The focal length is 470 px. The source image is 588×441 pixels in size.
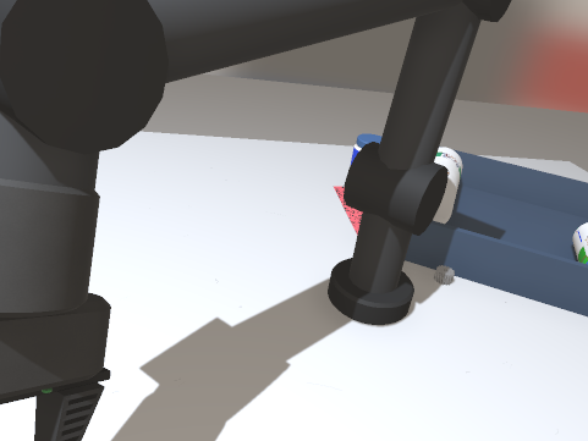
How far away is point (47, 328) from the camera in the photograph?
0.828 feet

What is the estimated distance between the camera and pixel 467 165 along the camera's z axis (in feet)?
3.366

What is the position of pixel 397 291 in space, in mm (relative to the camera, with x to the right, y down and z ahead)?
(135, 92, 605)

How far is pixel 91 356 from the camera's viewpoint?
274 millimetres

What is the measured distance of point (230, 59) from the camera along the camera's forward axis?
0.998ft

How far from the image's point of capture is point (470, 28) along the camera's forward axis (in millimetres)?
470

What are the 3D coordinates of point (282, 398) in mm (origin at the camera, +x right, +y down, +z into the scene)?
(-11, 181, 477)

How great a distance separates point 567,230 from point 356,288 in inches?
22.09

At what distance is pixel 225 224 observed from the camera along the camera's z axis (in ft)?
2.538

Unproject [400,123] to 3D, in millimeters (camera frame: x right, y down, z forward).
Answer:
(115, -104, 510)

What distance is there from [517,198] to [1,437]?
0.980 m

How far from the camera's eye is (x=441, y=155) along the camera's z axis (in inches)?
36.87

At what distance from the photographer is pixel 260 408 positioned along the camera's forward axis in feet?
1.521

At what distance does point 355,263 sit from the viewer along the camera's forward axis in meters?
0.601
